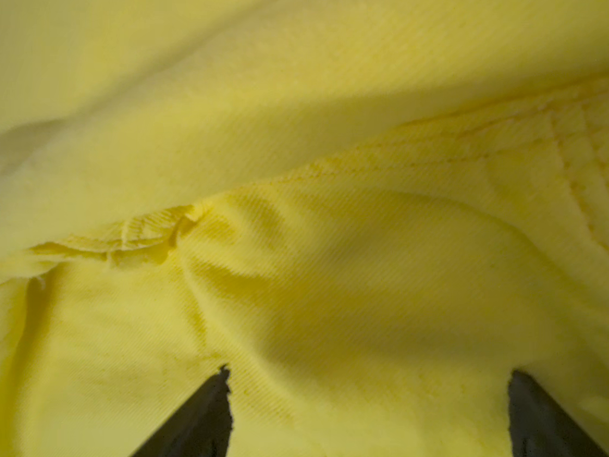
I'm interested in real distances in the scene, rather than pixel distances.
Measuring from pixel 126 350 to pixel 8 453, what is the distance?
0.095 metres

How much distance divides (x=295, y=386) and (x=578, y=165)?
8.9cm

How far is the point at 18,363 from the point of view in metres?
0.180

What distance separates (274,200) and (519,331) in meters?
0.071

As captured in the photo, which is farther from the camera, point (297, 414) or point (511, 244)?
point (297, 414)

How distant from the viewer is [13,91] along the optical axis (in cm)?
18.1

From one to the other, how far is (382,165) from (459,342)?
0.046 m

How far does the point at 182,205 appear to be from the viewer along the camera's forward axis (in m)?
0.112

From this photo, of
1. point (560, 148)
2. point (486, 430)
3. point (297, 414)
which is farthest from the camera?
point (297, 414)

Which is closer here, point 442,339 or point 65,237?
point 442,339

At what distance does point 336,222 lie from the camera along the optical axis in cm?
10.0

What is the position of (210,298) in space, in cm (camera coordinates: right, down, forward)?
(-2.7, 1.9, 12.1)

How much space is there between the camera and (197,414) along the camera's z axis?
0.283 ft

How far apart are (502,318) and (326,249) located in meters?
0.048

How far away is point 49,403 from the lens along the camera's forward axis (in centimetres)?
17.6

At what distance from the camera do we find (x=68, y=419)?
16.9 cm

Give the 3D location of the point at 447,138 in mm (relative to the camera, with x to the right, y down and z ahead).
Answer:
(34, -20, 80)

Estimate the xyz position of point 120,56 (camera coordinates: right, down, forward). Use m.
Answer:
(-0.065, -0.059, 0.140)

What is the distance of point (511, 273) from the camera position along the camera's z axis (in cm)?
8.4

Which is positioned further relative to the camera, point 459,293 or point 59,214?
point 59,214

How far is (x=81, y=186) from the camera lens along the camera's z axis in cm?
11.1

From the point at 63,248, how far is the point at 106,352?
0.135 feet

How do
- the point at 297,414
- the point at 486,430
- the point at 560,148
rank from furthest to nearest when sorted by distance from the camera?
the point at 297,414
the point at 486,430
the point at 560,148
